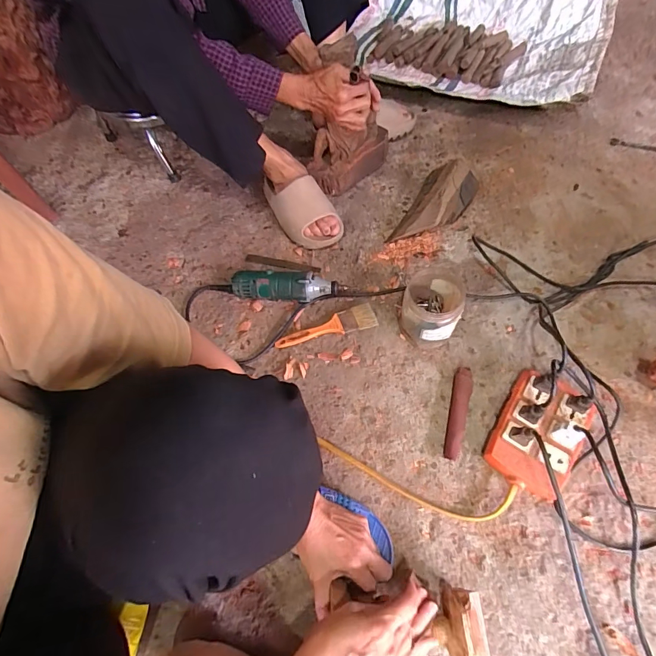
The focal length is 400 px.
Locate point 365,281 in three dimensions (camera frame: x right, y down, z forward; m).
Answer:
(0.072, -0.088, 0.756)

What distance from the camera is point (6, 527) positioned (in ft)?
0.771

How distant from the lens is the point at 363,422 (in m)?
0.632

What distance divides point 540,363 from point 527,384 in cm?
7.8

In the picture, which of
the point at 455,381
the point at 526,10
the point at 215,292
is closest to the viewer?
the point at 455,381

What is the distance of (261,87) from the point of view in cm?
70.0

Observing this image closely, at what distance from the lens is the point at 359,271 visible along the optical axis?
77.5 cm

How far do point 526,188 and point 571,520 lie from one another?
66.3 cm

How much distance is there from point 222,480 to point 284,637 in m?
0.470

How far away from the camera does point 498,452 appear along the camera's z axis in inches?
22.57

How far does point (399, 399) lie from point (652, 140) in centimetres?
90.5

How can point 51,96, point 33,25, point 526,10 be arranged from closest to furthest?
point 33,25, point 51,96, point 526,10

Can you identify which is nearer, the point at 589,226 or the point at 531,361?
the point at 531,361

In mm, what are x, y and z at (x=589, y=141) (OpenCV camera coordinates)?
(617, -440, 935)

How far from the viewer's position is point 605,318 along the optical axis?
710mm

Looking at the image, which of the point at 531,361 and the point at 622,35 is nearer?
the point at 531,361

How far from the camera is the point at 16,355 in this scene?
19.8cm

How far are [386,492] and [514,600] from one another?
203mm

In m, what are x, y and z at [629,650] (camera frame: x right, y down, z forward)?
(0.369, 0.395, 0.486)

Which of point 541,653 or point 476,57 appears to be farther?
point 476,57

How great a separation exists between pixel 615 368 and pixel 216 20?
980mm

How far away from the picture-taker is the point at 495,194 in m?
0.862

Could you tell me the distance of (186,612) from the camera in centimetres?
52.2
